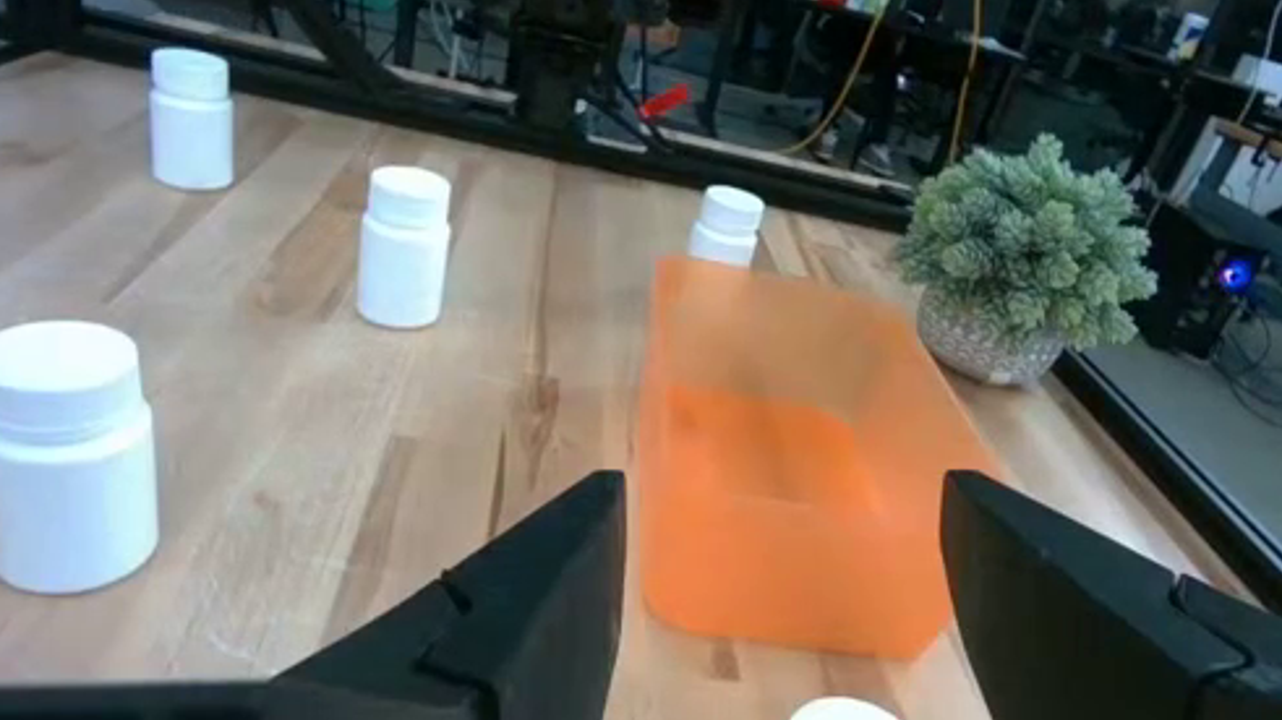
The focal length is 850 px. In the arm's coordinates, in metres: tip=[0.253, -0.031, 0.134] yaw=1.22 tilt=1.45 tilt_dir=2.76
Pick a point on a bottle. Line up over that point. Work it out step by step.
Bottle: at (63, 416)
Where the gripper would land: below the image
Gap right in the image ≈ -0.172 m
Gap up in the image ≈ 0.105 m
Image right, in the arm's axes = (cos(yaw), sin(yaw)) = (cos(1.22), sin(1.22)) = (0.344, 0.939)
Image up, in the arm's axes = (-sin(yaw), cos(yaw)) = (-0.939, 0.344)
Move = gap right · image right + gap up · image up = -0.172 · (0.344, 0.939) + 0.105 · (-0.939, 0.344) = (-0.158, -0.125) m
New position = tip + move = (0.253, -0.031) + (-0.158, -0.125) = (0.095, -0.156) m
Distance to move = √((-0.158)² + (-0.125)²) = 0.201 m
Lined up before the move (within 0.02 m)? 0.201 ≥ 0.02, so no
